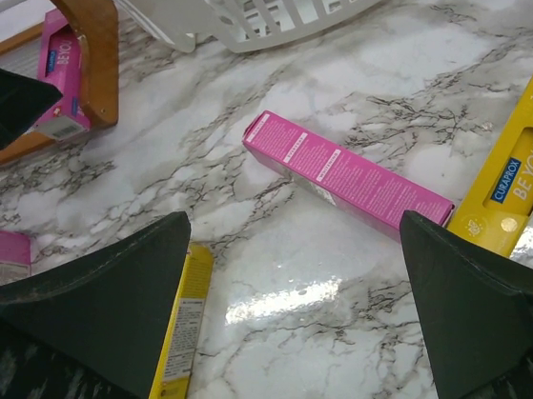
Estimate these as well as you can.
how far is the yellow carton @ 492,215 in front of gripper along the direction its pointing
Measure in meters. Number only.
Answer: 0.041
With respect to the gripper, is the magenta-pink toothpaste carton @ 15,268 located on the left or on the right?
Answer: left
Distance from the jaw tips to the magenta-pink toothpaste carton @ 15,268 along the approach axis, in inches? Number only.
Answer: 2.9
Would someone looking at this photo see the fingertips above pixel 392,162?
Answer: no
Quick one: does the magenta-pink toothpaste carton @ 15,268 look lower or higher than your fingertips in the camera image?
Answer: lower
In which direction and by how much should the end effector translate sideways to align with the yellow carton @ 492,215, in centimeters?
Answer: right by 11.6
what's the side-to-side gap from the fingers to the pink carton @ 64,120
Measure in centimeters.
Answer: left by 21.8
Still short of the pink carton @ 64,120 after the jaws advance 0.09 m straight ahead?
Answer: yes
